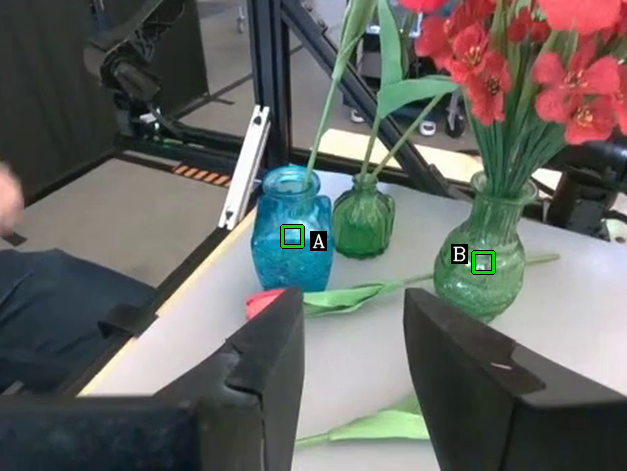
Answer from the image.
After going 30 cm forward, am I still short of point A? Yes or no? No
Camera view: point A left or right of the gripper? Left
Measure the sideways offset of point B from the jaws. Right 13 cm
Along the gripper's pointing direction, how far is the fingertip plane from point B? Approx. 22 cm
